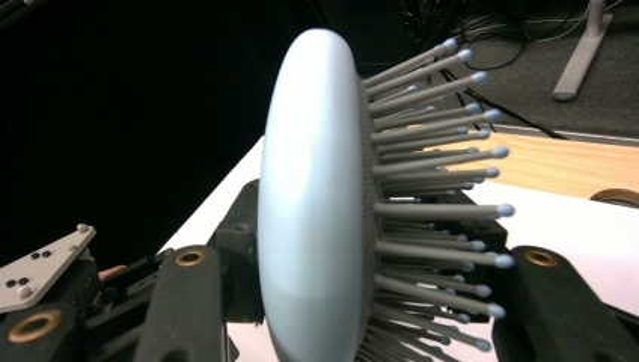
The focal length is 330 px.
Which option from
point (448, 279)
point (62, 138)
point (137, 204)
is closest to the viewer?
point (448, 279)

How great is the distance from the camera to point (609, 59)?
1.221m

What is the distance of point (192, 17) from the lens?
3.800ft

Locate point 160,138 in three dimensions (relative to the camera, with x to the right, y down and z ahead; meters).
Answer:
(-0.547, -0.146, 1.128)

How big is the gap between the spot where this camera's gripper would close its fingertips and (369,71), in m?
1.775

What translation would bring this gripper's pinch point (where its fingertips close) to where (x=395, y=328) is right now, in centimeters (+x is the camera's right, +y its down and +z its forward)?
(1.0, 2.9, -3.4)

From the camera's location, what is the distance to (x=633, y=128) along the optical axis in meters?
1.016

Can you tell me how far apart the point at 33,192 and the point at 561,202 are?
44.56 inches

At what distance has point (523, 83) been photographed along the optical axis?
133.4 centimetres

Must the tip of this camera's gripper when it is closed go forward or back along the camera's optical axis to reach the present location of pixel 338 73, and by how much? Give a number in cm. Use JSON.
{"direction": "back", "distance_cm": 4.5}

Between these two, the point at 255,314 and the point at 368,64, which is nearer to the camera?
the point at 255,314

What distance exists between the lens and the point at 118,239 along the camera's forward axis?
1063 millimetres

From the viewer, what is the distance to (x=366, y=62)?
173.0 centimetres

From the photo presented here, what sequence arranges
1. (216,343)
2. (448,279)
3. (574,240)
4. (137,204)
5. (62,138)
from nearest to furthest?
(216,343), (448,279), (574,240), (62,138), (137,204)

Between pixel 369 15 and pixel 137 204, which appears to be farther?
pixel 369 15

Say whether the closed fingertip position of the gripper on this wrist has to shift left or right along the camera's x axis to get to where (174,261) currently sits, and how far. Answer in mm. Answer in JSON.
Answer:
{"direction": "left", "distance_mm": 39}

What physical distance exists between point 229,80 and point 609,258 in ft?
4.305

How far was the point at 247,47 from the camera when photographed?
1.387 metres

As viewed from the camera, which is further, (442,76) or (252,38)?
(442,76)

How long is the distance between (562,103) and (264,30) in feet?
4.010

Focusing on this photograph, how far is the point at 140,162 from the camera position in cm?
108.4

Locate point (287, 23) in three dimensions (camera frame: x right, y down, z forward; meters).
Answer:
(-0.131, -0.649, 1.351)

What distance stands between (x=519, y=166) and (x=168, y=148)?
109.3cm

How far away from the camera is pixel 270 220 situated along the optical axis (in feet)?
0.198

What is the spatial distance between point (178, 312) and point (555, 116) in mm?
1438

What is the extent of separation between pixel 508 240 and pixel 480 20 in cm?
181.8

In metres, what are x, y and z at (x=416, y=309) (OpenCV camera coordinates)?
(0.023, 0.030, 0.076)
